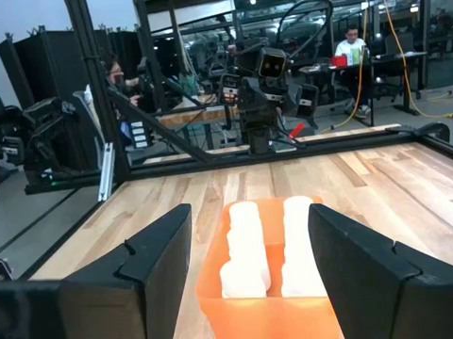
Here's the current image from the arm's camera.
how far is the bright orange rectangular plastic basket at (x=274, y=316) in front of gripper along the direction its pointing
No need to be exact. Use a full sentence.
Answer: The fingertips would draw even with the bright orange rectangular plastic basket at (x=274, y=316) after a forward move of 4 inches.
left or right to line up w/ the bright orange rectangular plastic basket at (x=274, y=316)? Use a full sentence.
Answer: Relative to the gripper, the bright orange rectangular plastic basket at (x=274, y=316) is on the right.
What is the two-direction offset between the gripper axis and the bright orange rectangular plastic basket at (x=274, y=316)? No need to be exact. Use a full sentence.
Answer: The alignment correction needed for the bright orange rectangular plastic basket at (x=274, y=316) in the gripper's own frame is 1 inch to the right and 6 inches down.
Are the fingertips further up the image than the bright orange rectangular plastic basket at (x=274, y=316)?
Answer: Yes.
